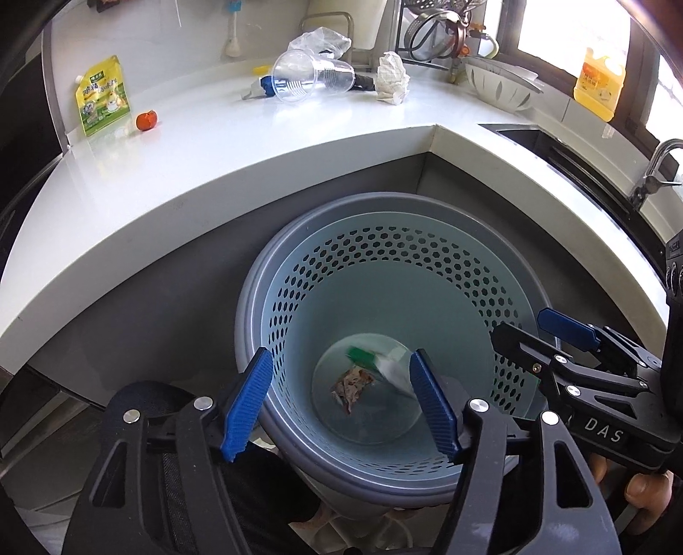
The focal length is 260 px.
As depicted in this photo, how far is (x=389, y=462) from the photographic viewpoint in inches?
8.08

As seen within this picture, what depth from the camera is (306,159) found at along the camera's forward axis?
175 mm

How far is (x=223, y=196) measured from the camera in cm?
15.1

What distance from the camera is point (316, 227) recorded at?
9.03 inches

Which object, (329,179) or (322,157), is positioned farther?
(329,179)

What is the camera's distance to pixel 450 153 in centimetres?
24.6

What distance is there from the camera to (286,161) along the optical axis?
16.5cm

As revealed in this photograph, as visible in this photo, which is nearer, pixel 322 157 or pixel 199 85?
pixel 322 157

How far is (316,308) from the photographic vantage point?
0.310 metres

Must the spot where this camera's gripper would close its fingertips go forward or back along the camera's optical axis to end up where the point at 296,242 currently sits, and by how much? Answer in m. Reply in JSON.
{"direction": "forward", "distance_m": 0.088}

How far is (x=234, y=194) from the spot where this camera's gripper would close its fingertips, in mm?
122

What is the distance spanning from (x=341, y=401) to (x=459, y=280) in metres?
0.240

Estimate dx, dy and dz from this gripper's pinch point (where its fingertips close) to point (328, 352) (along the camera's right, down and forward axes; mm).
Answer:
(-21, 70, 273)

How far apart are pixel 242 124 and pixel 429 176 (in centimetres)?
23.3

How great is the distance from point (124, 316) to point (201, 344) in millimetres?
96

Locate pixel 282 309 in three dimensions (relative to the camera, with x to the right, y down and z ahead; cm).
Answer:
(-5.3, 2.2, 23.2)

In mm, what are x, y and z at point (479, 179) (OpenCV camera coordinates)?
(147, -114, 236)

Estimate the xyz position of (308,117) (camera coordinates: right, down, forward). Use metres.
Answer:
(-0.031, -0.160, 0.210)

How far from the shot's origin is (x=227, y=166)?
14.7 cm

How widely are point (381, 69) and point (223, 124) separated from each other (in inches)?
7.91

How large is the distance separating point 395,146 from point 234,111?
0.603 feet

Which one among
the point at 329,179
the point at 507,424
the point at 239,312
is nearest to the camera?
the point at 507,424

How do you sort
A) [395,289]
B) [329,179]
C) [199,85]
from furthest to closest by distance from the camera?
[199,85], [395,289], [329,179]

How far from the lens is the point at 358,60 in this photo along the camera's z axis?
46.8 cm

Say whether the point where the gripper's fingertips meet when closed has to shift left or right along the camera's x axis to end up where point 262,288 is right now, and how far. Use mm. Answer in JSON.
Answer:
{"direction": "left", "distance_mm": 57}

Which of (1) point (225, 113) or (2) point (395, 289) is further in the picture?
(2) point (395, 289)

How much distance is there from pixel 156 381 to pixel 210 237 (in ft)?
0.560
